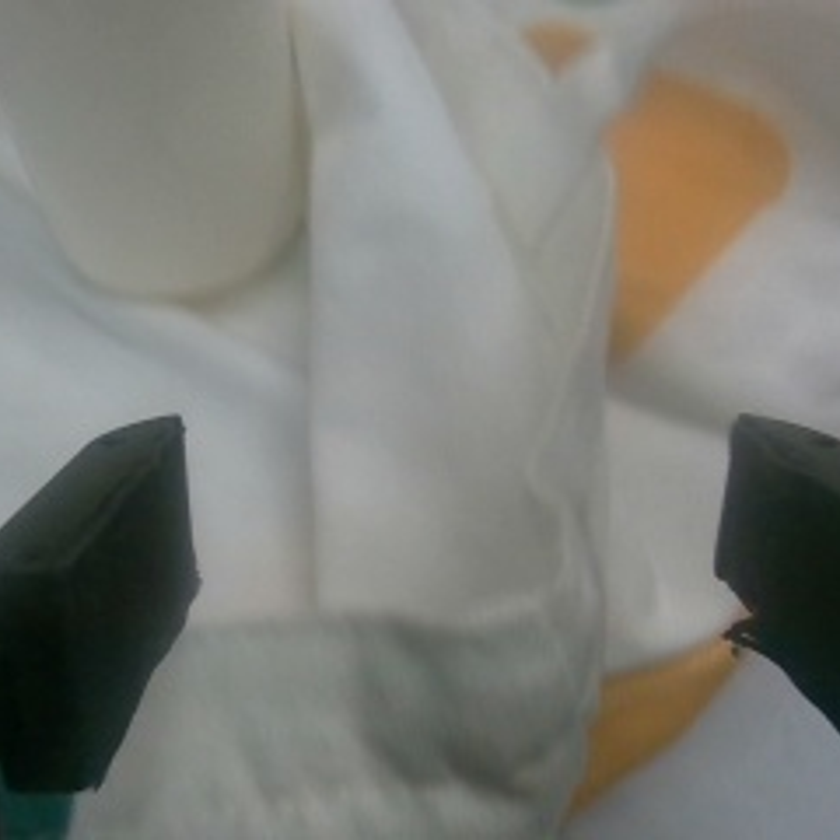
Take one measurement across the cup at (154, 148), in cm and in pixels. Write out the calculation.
True size ≈ 6.1 cm
Endpoints: (19, 148), (295, 148)
Apparent size = 295 - 19 = 276 px
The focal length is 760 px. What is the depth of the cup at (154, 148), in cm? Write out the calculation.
Depth = focal length × true size / apparent size = 760 × 6.1 / 276 = 16.8 cm
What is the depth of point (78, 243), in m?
0.19
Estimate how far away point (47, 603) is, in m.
0.06
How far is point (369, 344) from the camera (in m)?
0.15
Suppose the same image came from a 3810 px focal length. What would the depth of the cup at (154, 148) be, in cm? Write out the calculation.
Depth = focal length × true size / apparent size = 3810 × 6.1 / 276 = 84.2 cm
